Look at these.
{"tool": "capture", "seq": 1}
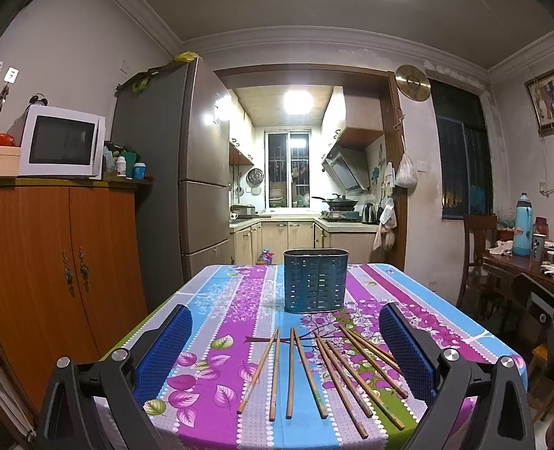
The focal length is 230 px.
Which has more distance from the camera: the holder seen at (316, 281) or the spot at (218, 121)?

The spot at (218, 121).

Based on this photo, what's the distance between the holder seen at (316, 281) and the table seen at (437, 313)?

Around 12.7 in.

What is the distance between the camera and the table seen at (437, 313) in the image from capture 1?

Around 17.4 in.

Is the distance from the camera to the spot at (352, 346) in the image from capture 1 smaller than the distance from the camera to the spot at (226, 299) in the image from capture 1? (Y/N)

Y.

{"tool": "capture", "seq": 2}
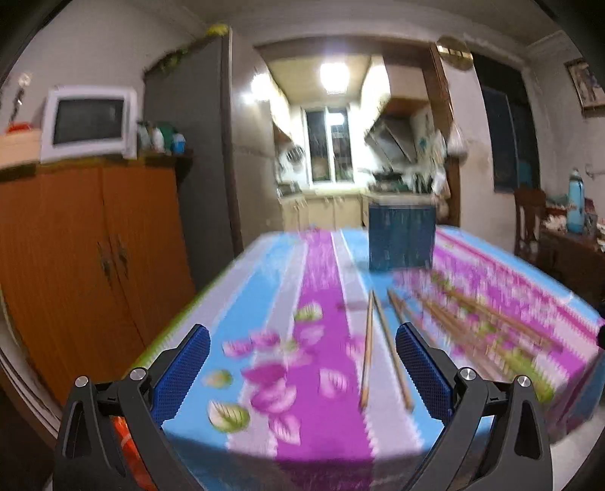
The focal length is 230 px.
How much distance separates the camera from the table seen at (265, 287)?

Around 17.4 in.

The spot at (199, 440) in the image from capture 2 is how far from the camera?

Around 5.5 in.

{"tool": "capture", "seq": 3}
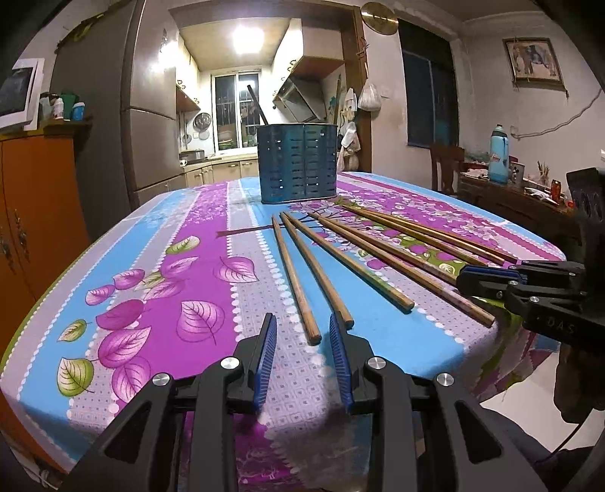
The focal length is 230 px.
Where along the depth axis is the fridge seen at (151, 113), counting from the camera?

Around 29.2 in.

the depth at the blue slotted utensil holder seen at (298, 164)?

Around 14.8 in.

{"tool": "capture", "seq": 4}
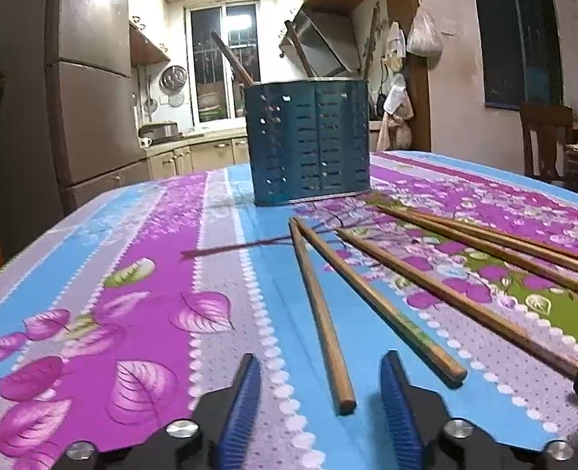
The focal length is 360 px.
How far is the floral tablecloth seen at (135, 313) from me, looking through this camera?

Around 7.9 in.

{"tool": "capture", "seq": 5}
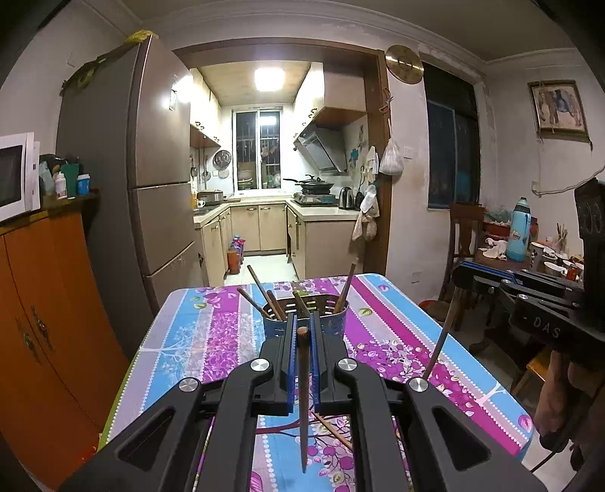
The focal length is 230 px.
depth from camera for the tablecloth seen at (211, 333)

Around 20.8 in.

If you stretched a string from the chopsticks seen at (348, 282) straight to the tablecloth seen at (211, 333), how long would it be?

Around 14.0 in.

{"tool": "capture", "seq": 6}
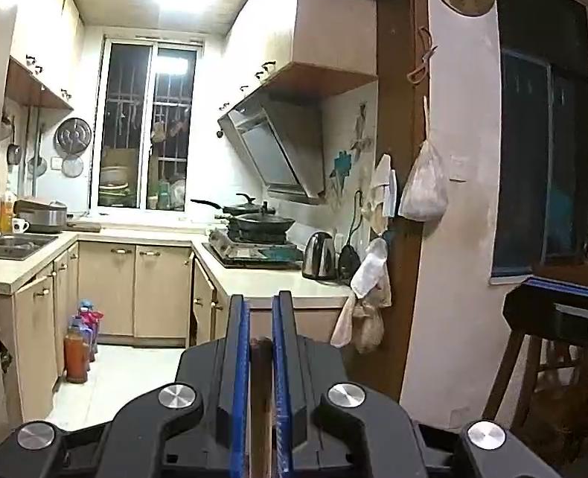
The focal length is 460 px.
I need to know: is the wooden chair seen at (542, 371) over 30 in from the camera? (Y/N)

Y.

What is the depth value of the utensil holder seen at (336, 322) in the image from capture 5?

Around 15.0 in.

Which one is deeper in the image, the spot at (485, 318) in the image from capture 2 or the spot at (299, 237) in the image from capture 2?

The spot at (299, 237) in the image from capture 2.

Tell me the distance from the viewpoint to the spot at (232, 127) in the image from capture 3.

Around 124.0 in.

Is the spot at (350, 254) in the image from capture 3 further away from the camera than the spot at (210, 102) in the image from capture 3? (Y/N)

N.

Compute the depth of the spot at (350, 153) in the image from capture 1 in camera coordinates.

Around 96.1 in.

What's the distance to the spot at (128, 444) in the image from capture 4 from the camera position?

Around 4.1 in.

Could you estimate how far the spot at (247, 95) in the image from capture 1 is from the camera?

Around 99.6 in.

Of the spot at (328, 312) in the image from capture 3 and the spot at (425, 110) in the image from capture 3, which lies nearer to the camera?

The spot at (328, 312) in the image from capture 3.

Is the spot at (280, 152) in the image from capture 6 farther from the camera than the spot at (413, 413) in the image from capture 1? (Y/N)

Y.

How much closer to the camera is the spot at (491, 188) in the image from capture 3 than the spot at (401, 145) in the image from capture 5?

24.2 in.

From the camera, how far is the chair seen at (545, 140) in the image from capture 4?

Around 64.1 in.

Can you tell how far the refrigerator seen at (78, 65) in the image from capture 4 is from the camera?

Around 31.6 in.

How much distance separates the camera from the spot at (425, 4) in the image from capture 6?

Around 56.3 in.

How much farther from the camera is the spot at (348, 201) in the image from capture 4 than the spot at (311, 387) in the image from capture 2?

7.4 in.

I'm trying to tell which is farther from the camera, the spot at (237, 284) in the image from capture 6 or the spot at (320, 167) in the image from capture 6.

The spot at (320, 167) in the image from capture 6.

